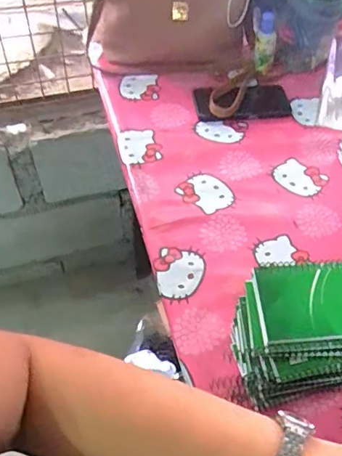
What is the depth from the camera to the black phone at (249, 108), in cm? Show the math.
Edges: (195, 105), (288, 100)
True size parallel to the image plane ≈ 16.4 cm
Size in the image = √((288 - 195)² + (105 - 100)²) = 93 px
Focal length ≈ 480 px
Distance from the camera = focal length · true size / size in the image = 480 · 16.4 / 93 = 84.6 cm
